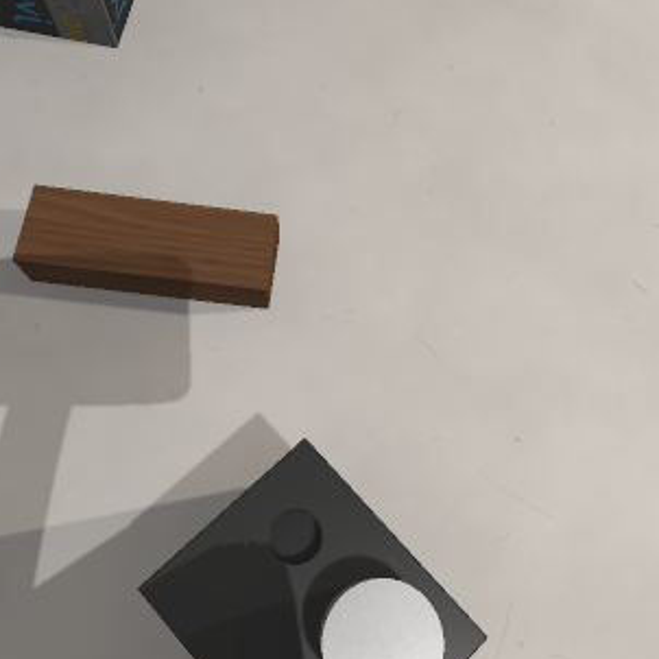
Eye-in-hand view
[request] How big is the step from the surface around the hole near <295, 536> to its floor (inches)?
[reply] About 0.3 inches
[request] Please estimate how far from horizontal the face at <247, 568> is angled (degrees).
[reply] About 0 deg
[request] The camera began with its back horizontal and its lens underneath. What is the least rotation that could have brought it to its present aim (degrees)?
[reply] About 19 deg
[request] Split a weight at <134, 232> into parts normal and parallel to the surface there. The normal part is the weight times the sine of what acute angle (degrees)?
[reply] About 90 deg
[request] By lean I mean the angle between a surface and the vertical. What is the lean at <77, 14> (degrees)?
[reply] About 0 deg
